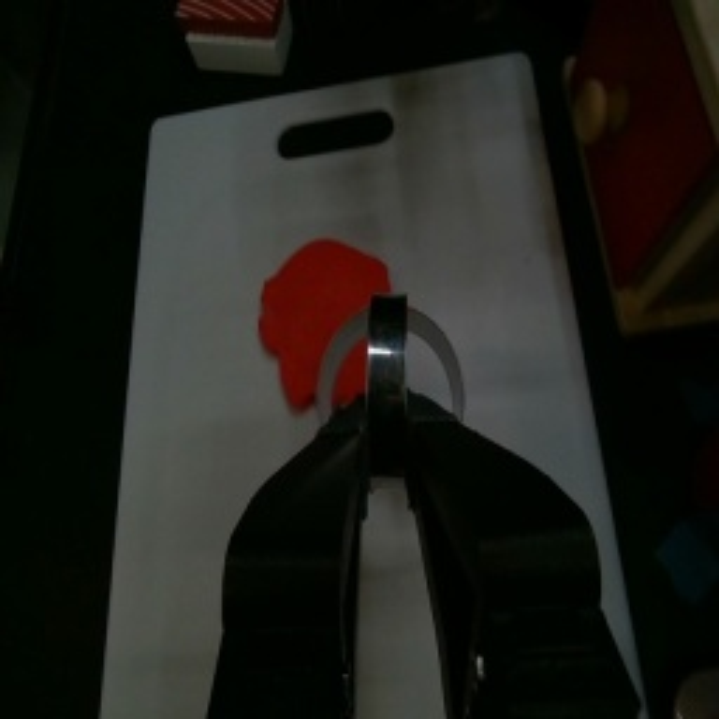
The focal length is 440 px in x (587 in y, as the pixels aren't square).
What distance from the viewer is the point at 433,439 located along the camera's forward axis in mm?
105

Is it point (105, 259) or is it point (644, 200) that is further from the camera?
point (105, 259)

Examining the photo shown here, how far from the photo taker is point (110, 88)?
0.365 m

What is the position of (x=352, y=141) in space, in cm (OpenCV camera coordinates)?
(-0.3, -11.7, 31.2)

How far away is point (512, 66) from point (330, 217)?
0.156 meters

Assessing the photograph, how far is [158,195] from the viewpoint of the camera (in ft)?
1.062

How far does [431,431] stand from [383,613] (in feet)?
0.474

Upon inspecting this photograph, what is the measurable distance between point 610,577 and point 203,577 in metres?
0.213

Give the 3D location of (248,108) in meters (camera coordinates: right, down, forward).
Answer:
(-0.083, -0.145, 0.335)

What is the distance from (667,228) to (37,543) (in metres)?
0.366

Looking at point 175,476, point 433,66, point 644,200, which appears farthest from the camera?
point 433,66

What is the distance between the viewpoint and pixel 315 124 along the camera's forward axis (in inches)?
12.64

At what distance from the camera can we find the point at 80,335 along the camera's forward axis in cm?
30.0

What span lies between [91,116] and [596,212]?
15.17 inches

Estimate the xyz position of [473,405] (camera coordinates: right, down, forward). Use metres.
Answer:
(0.065, 0.019, 0.247)

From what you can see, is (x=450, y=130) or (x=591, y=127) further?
(x=450, y=130)

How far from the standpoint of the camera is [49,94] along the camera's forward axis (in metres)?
0.373

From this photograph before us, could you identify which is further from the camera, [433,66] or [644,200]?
[433,66]

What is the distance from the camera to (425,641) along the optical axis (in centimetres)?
22.0

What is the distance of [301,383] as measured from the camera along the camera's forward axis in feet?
0.838

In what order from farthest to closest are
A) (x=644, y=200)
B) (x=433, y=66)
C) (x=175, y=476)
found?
(x=433, y=66) → (x=175, y=476) → (x=644, y=200)

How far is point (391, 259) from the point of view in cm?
28.0

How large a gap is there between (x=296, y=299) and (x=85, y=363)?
15.0 cm
